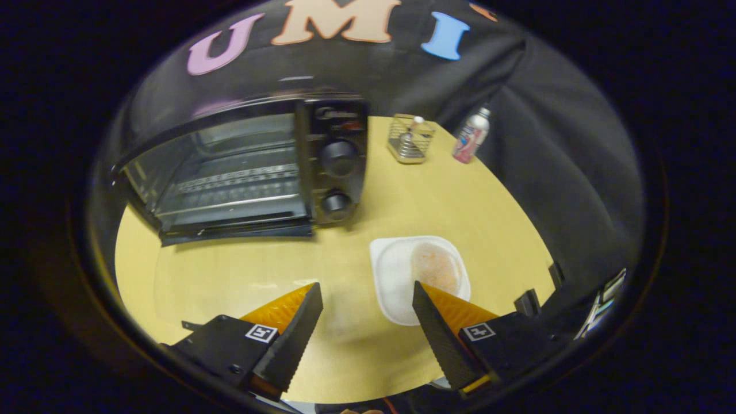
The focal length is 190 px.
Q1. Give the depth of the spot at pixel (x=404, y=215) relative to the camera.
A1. ~31.3 centimeters

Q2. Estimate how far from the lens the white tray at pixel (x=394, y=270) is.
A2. ~24.1 centimeters

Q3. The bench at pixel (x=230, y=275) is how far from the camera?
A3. ~19.2 centimeters

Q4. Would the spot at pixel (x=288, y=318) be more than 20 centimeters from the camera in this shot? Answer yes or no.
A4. No

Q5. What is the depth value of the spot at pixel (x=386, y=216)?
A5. ~30.5 centimeters

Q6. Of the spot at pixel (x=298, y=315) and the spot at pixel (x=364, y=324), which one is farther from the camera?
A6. The spot at pixel (x=364, y=324)

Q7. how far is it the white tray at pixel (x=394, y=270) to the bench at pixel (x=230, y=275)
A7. ~23.2 centimeters

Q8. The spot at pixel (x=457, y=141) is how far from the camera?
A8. ~45.0 centimeters

